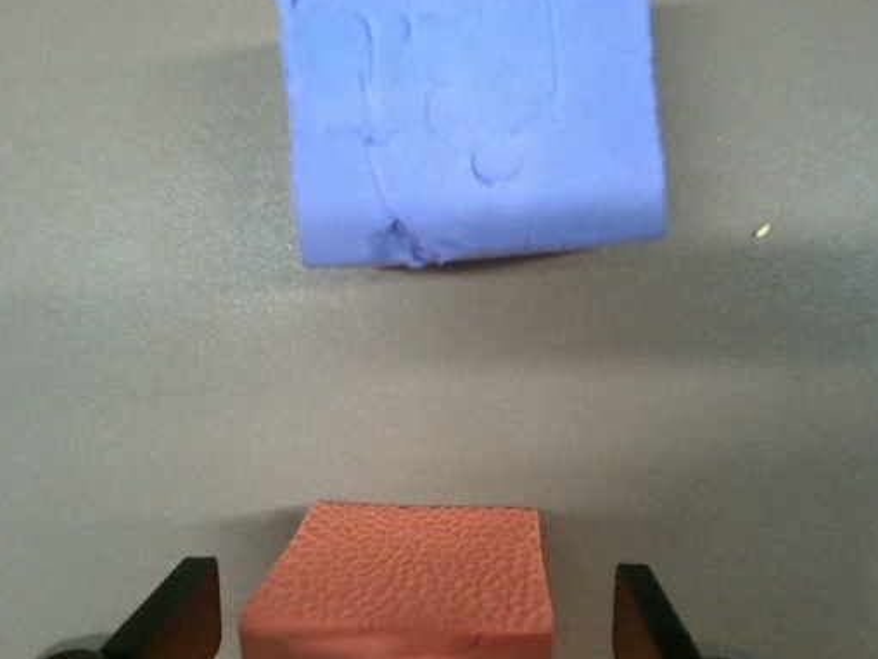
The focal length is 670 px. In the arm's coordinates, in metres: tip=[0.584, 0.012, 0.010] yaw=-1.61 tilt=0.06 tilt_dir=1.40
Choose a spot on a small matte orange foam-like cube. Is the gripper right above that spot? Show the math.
Small matte orange foam-like cube: pixel (400, 627)
Where the gripper would land: (417, 601)
Offset right in the picture ≈ 0.002 m
Offset up in the picture ≈ 0.015 m, ignoring height (the point only appears below the landing spot because of the viewpoint)
Picture right, in the arm's axes = (cos(yaw), sin(yaw)) = (cos(-1.61), sin(-1.61)) = (-0.039, -0.999)
Picture up, in the arm's axes = (-sin(yaw), cos(yaw)) = (0.999, -0.039)
Move = offset right × picture right + offset up × picture up = 0.002 × (-0.039, -0.999) + 0.015 × (0.999, -0.039) = (0.015, -0.003) m
New position = tip + move = (0.584, 0.012) + (0.015, -0.003) = (0.599, 0.009) m
Length of the move = √(0.015² + (-0.003)²) = 0.015 m
Lined up (within 0.02 m)? 0.015 < 0.02, so yes
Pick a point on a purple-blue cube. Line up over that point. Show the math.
Purple-blue cube: pixel (472, 90)
Where the gripper would land: (417, 601)
Offset right in the picture ≈ 0.018 m
Offset up in the picture ≈ 0.108 m
Picture right, in the arm's axes = (cos(yaw), sin(yaw)) = (cos(-1.61), sin(-1.61)) = (-0.039, -0.999)
Picture up, in the arm's axes = (-sin(yaw), cos(yaw)) = (0.999, -0.039)
Move = offset right × picture right + offset up × picture up = 0.018 × (-0.039, -0.999) + 0.108 × (0.999, -0.039) = (0.107, -0.022) m
New position = tip + move = (0.584, 0.012) + (0.107, -0.022) = (0.691, -0.010) m
Length of the move = √(0.107² + (-0.022)²) = 0.109 m
Lined up to begin with (within 0.02 m)? 0.109 ≥ 0.02, so no
